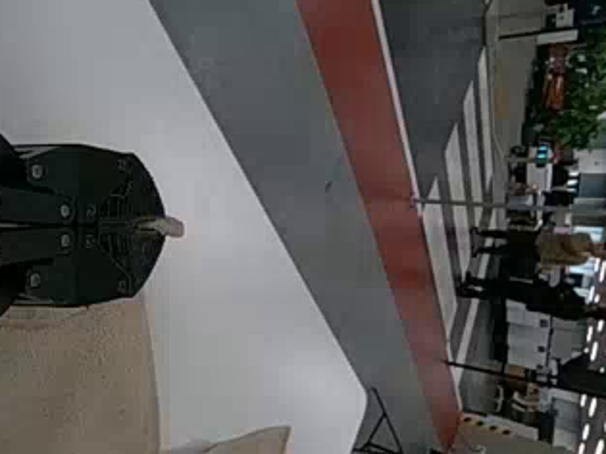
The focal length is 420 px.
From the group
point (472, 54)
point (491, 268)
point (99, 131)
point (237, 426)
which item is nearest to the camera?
point (99, 131)

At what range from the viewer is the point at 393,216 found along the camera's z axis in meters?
3.245

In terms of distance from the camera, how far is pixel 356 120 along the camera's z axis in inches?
101.82

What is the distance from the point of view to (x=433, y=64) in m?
3.896

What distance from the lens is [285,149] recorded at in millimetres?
1949

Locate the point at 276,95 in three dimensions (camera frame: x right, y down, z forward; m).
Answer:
(-0.121, -0.590, 1.860)

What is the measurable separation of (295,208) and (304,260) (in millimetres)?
291

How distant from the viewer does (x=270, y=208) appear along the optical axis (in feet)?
6.209

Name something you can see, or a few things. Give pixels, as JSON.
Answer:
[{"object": "towel", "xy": [56, 379]}]

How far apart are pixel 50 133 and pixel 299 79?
1809 millimetres

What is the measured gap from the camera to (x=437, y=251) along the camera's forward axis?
4.534 metres

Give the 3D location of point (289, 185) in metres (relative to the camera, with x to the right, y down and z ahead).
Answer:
(-0.065, -0.199, 2.002)

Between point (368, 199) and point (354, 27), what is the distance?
1065mm

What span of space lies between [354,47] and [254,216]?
7.392 ft

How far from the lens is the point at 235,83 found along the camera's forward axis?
1631mm

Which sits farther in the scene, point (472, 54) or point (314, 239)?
point (472, 54)

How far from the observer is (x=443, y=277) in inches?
191.41
